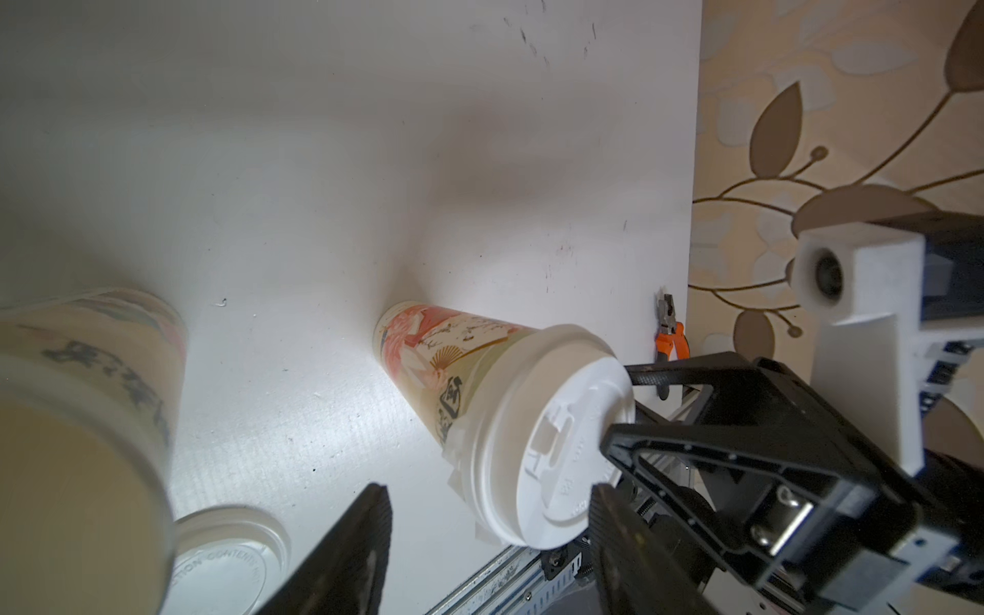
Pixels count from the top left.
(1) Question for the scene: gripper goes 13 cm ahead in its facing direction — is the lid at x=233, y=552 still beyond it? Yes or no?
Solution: no
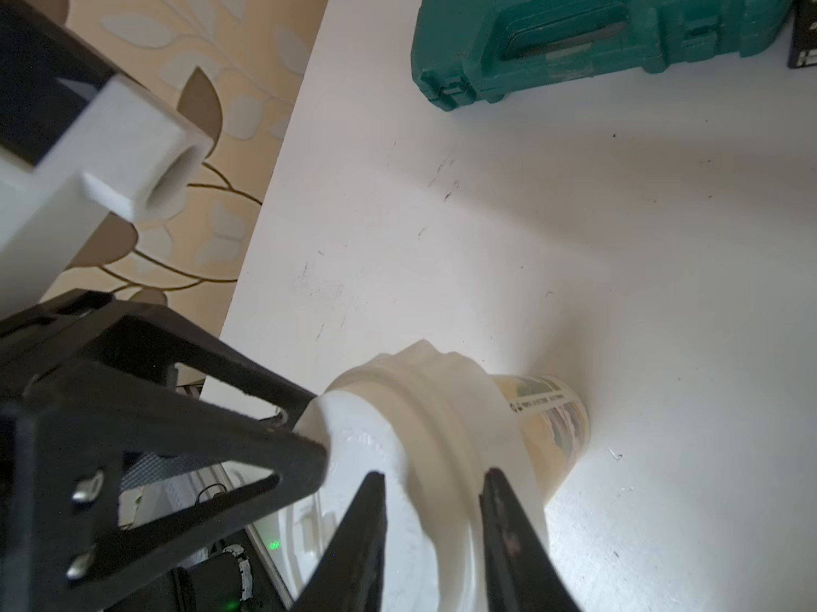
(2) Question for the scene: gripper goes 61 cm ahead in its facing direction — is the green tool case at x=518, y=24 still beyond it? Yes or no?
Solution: no
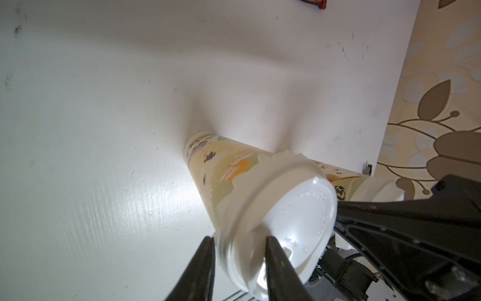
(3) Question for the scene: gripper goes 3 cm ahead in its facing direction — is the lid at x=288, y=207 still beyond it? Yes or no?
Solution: no
